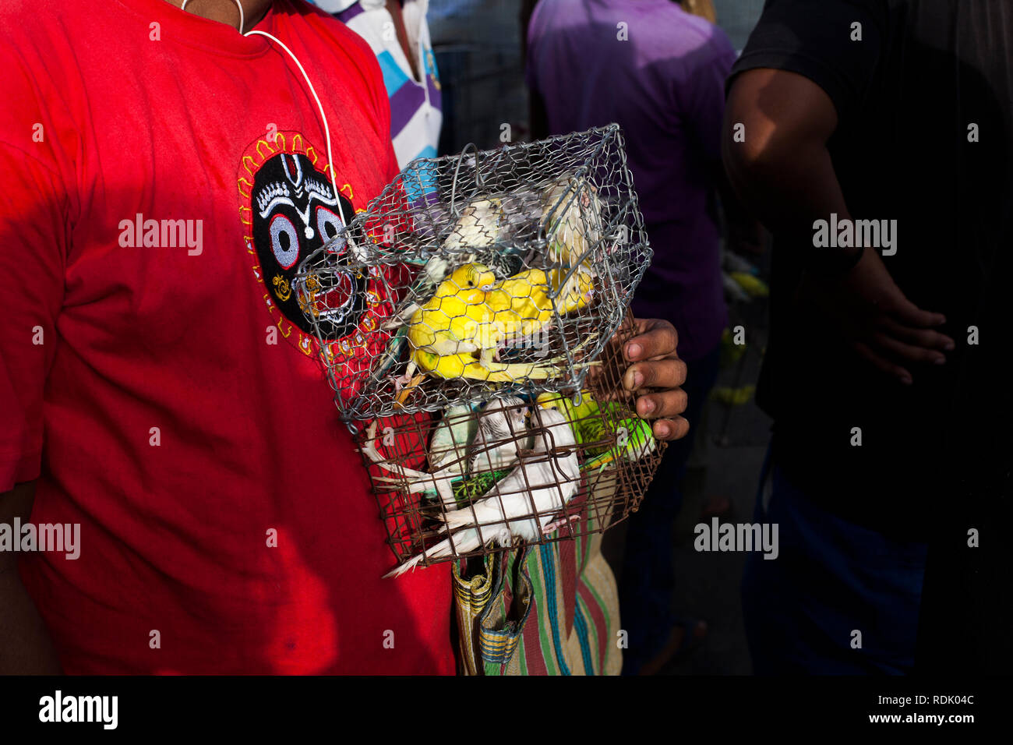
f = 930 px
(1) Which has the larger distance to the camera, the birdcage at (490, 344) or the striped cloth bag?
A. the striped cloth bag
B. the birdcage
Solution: A.
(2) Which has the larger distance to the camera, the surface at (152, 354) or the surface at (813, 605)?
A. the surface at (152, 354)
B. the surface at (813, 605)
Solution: B.
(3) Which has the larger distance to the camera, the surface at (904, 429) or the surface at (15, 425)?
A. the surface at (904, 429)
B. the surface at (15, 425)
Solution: A.
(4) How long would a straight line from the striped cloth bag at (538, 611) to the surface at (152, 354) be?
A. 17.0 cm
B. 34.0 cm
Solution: B.
